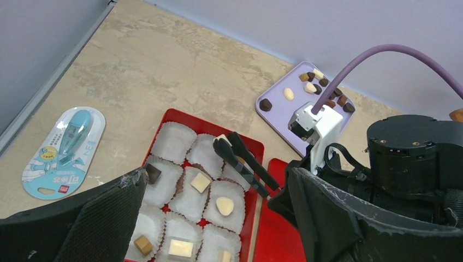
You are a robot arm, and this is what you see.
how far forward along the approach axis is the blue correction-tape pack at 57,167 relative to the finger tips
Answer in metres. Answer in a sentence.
Depth-wise, along the approach, the blue correction-tape pack at 57,167 lies in front of the fingers by 0.123 metres.
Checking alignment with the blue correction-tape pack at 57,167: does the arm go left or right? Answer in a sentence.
Horizontally, the blue correction-tape pack at 57,167 is offset from the gripper to the left.
